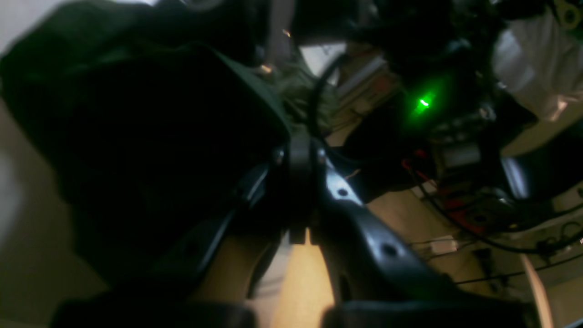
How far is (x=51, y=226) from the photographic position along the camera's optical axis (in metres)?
0.14

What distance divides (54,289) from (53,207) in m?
0.05

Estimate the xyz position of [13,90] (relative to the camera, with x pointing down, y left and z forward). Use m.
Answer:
(-0.047, 0.173, 0.147)

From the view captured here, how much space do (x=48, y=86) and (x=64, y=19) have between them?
43 mm

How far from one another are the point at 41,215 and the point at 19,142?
48 mm

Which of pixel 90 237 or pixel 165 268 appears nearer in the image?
pixel 165 268

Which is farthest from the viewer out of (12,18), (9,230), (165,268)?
(12,18)

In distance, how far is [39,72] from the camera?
14.9 centimetres

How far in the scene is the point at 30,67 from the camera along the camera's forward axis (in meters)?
0.15

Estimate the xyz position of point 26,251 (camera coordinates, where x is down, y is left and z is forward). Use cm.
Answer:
(4.5, 14.5, 13.0)

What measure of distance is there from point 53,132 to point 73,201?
0.04 meters

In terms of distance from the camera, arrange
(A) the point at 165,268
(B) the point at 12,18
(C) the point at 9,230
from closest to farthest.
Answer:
1. (A) the point at 165,268
2. (C) the point at 9,230
3. (B) the point at 12,18

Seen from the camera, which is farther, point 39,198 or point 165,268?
point 39,198

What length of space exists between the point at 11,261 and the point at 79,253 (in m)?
0.03

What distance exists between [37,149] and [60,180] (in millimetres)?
24

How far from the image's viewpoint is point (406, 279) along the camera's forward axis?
5.4 centimetres

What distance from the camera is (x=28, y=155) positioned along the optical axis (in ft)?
0.48

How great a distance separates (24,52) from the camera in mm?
147

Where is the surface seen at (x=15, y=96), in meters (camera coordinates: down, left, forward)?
(-0.043, 0.172, 0.148)

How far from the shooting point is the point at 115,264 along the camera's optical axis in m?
0.15

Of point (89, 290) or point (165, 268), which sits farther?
point (89, 290)

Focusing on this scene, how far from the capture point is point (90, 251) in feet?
0.49

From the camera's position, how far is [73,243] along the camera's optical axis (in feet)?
0.47
